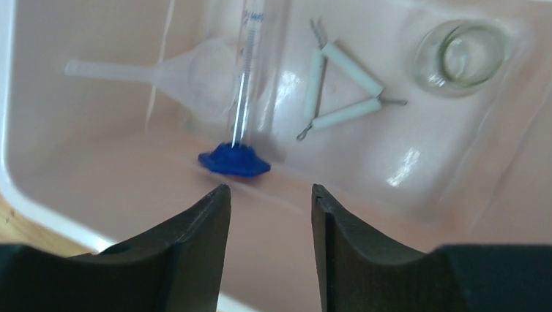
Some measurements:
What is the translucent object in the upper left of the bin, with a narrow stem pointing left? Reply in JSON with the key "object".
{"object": "funnel"}
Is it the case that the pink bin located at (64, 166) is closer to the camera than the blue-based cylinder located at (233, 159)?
yes
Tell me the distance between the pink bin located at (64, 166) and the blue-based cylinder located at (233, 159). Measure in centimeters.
11.1
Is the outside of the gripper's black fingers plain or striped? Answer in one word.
Plain
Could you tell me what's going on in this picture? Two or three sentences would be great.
A pale plastic bin holds several items that look like lab supplies: a translucent funnel, a clear cylinder with a blue base, some pale green rods with wire-like ends and a small clear glass container. Two black gripper fingers reach in from the bottom of the view. A bit of wood-coloured surface shows outside the bin at the lower left.
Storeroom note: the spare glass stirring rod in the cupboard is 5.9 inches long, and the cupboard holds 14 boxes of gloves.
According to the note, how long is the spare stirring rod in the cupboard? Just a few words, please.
5.9 inches long
